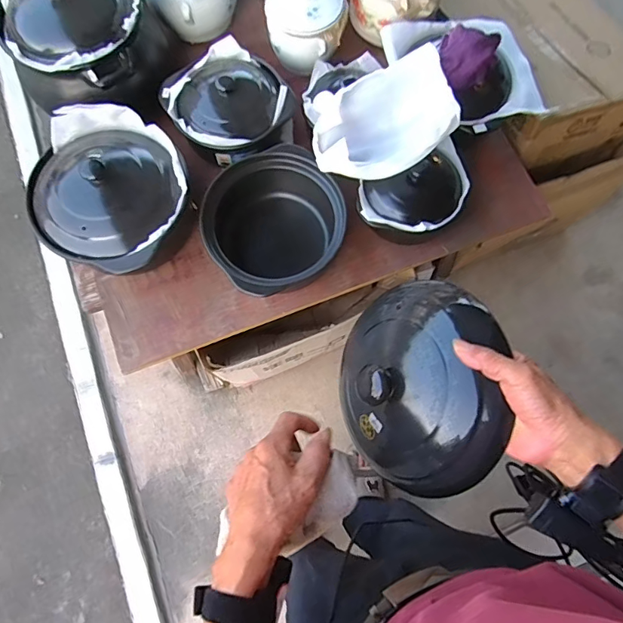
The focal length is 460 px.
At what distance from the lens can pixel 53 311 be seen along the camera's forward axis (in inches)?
55.39

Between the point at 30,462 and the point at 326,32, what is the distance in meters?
1.326

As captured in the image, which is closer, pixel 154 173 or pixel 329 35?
pixel 154 173

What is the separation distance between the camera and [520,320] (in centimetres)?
139.0

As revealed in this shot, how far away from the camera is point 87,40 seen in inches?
33.70

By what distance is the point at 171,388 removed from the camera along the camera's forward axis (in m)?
1.391

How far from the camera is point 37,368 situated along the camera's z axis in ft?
4.468

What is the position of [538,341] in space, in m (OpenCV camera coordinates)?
(0.675, 0.088, 1.377)

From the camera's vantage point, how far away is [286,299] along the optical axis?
899 mm

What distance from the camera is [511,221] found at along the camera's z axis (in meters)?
0.943

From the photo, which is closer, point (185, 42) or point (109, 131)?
point (109, 131)

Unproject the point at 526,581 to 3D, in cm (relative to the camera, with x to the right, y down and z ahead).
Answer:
(18.6, 23.4, 40.1)

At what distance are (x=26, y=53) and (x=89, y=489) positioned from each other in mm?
1057

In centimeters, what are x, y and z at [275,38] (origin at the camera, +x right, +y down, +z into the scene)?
(-7.3, -55.6, 94.4)

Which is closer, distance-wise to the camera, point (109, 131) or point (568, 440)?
point (568, 440)

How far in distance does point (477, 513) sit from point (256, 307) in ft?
2.874

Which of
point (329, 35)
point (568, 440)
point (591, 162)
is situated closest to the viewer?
point (568, 440)

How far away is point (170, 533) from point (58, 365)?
1.908ft

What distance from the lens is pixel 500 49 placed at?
920mm

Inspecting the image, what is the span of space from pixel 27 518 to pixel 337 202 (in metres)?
1.186

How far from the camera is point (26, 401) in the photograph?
52.68 inches

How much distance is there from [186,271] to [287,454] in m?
0.565

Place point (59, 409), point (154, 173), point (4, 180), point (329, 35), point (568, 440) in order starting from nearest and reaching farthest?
point (568, 440)
point (154, 173)
point (329, 35)
point (59, 409)
point (4, 180)
